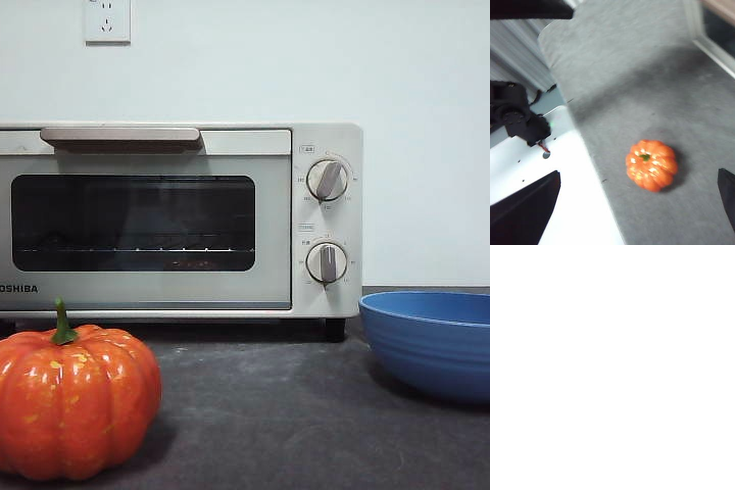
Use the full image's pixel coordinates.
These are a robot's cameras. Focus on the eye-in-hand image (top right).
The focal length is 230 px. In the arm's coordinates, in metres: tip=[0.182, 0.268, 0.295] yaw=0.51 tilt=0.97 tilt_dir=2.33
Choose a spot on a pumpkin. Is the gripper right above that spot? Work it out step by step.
Pumpkin: at (651, 164)
Going straight down, the gripper lands at: (700, 234)
Offset right in the picture: about -0.056 m
Offset up in the picture: about 0.093 m
Picture right, in the arm's axes = (cos(yaw), sin(yaw)) = (cos(0.51), sin(0.51)) = (0.873, 0.488)
Picture up, in the arm's axes = (-sin(yaw), cos(yaw)) = (-0.488, 0.873)
Move = offset right * picture right + offset up * picture up = -0.056 * (0.873, 0.488) + 0.093 * (-0.488, 0.873) = (-0.094, 0.054) m
Target = tip + move = (0.182, 0.268) + (-0.094, 0.054) = (0.088, 0.322) m
Length of the move = sqrt((-0.094)^2 + 0.054^2) = 0.108 m
Lined up (within 0.02 m)? 0.108 >= 0.02, so no
